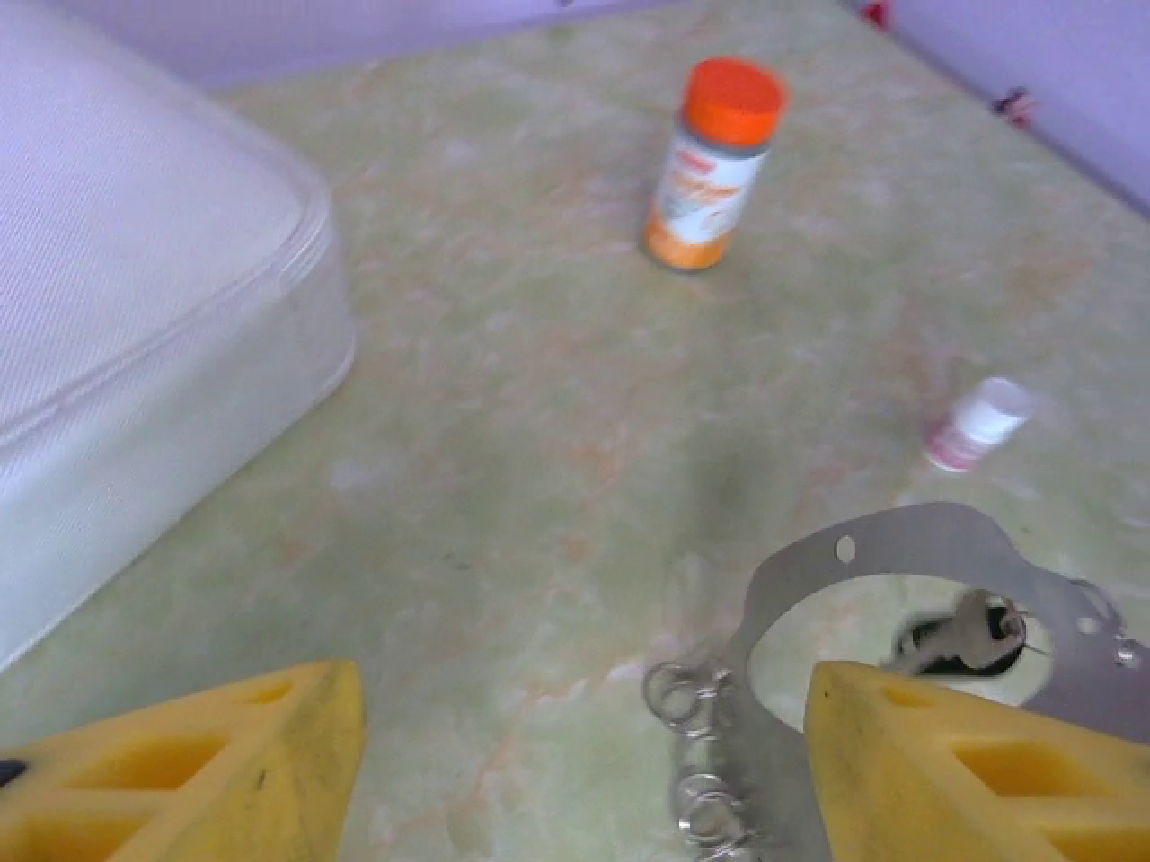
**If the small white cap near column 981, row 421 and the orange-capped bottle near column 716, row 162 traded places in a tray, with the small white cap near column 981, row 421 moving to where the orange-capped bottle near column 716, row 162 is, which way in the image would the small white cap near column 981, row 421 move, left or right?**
left

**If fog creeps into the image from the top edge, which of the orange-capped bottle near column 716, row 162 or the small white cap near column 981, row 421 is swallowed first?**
the orange-capped bottle

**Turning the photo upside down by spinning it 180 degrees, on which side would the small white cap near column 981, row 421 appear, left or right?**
left

